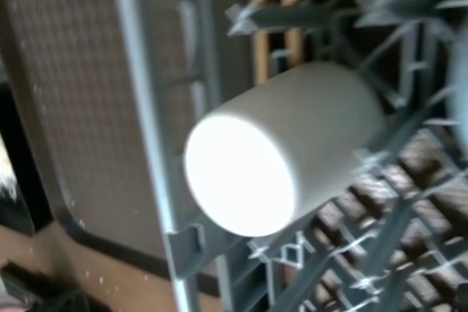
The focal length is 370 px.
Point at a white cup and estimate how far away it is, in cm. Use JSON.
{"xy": [272, 160], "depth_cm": 13.8}
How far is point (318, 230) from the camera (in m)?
0.265
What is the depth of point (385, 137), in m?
0.146
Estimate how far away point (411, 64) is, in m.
0.185
